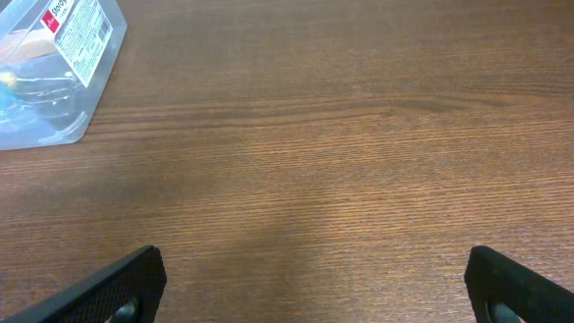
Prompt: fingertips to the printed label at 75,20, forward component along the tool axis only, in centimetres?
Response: about 18.4 cm

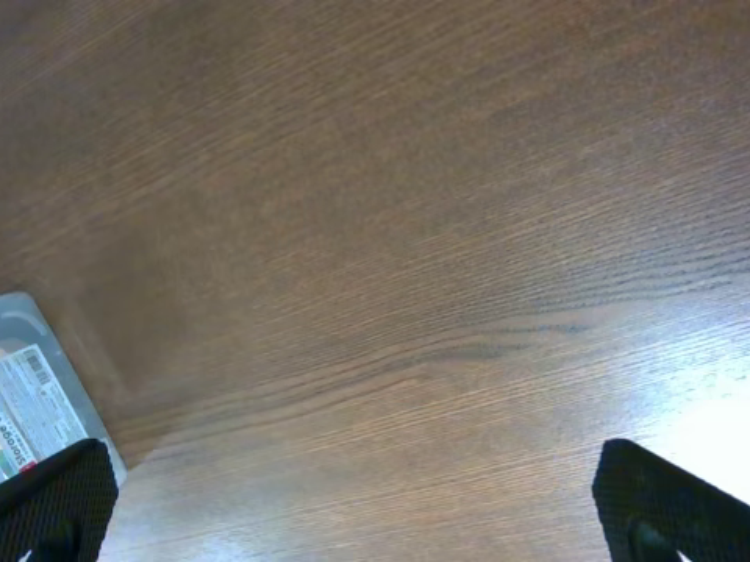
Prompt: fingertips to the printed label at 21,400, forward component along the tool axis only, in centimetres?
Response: about 18.6 cm

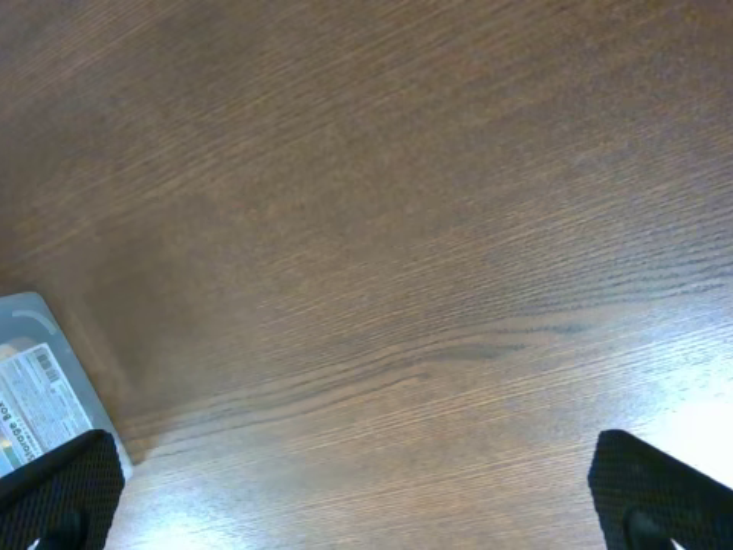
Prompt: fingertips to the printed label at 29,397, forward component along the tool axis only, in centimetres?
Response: about 18.4 cm

